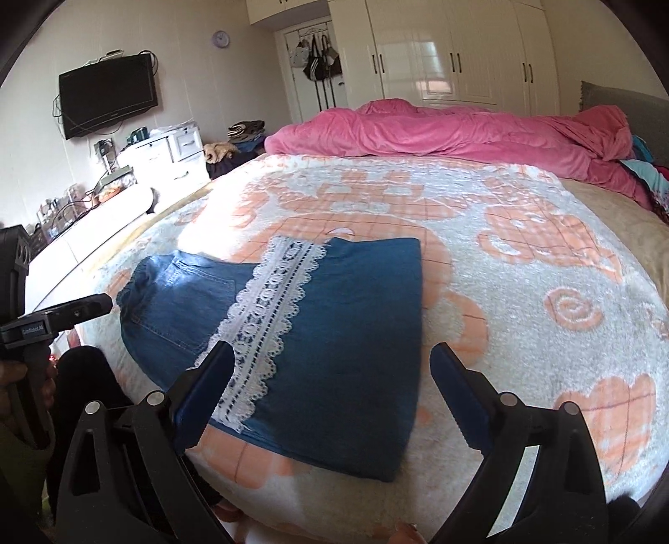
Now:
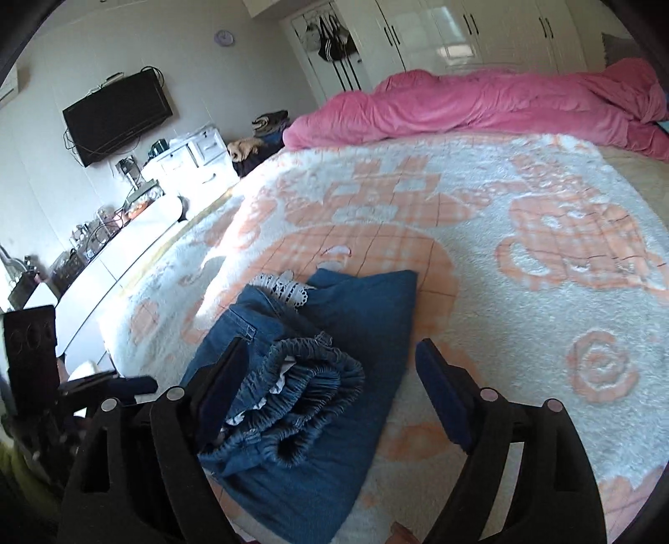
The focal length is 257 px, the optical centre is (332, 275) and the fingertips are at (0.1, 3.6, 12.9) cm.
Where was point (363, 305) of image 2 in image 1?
[380, 257]
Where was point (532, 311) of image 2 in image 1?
[512, 276]
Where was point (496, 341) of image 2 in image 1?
[489, 291]
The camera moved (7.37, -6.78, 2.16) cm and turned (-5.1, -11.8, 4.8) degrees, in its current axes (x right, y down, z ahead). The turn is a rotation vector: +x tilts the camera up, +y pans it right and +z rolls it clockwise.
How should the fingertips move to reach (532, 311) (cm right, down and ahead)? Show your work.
Match in image 1: (512, 276)
Lens distortion: too large to triangulate
Depth ≈ 16.5 cm
Right of the camera ≈ 16.7 cm
Down from the camera ≈ 3.1 cm
From the fingertips = (right, down, depth) - fingertips = (16.7, 3.1, 16.5) - (0.1, 3.6, 12.9) = (16.6, -0.5, 3.6) cm
Between the fingers? no
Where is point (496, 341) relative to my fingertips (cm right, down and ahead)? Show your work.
Match in image 1: (489, 291)
Lens distortion: too large to triangulate
Depth ≈ 16.4 cm
Right of the camera ≈ 12.6 cm
Down from the camera ≈ 5.1 cm
From the fingertips = (right, down, depth) - fingertips = (12.6, 5.1, 16.4) - (0.1, 3.6, 12.9) = (12.5, 1.5, 3.5) cm
Between the fingers? no
